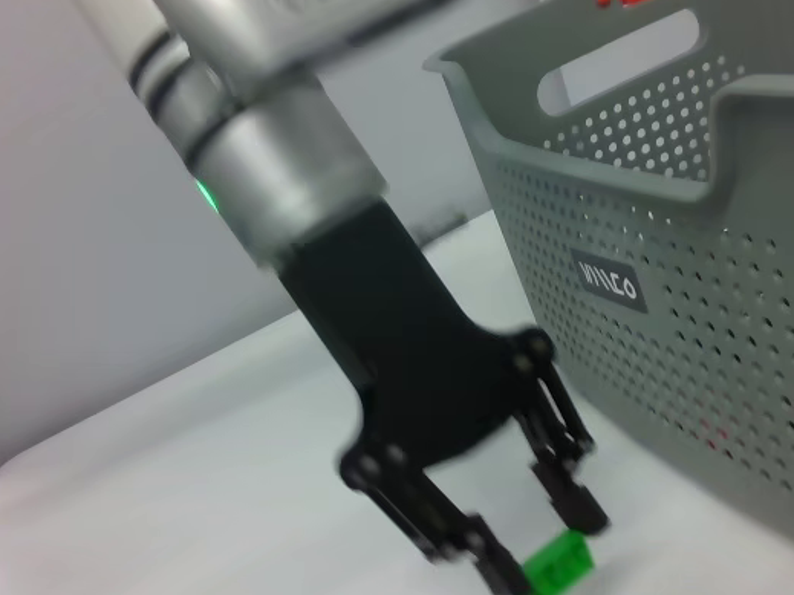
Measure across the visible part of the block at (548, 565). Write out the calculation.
Physical size ≈ 1.9 cm
Edge pixels: (537, 552), (567, 589)
Apparent size = √((567 - 537)² + (589 - 552)²) = 48 px
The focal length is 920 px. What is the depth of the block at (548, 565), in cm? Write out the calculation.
Depth = focal length · physical size / apparent size = 920 · 1.9 / 48 = 36.4 cm
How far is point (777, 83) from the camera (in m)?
0.238
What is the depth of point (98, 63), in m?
0.766
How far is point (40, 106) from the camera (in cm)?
76.1
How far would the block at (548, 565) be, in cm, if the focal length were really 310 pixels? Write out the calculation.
Depth = focal length · physical size / apparent size = 310 · 1.9 / 48 = 12.3 cm
